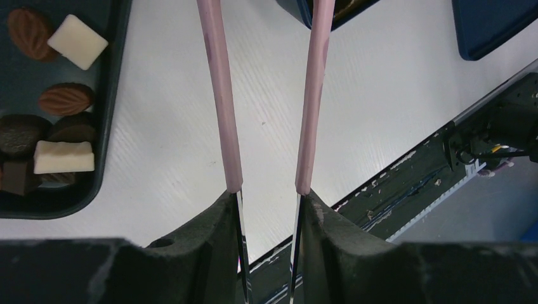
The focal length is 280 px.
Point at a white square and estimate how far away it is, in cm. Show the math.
Position in the image: (77, 42)
Endpoints: (66, 57), (89, 27)
Size in pixels = √((89 - 66)² + (57 - 27)²) = 38 px
Real size ≈ 2.7 cm
Depth = focal length · real size / size in pixels = 280 · 2.7 / 38 = 19.9 cm
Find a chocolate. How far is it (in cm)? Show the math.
Position in the image: (66, 98)
Endpoints: (65, 83), (65, 115)
Size in pixels = 115 - 83 = 32 px
Real size ≈ 2.4 cm
Depth = focal length · real size / size in pixels = 280 · 2.4 / 32 = 21.0 cm
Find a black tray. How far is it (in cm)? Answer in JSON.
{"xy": [28, 75], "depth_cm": 20.1}
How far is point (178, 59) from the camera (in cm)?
23.6
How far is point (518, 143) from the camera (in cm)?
38.4
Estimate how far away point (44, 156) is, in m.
0.191
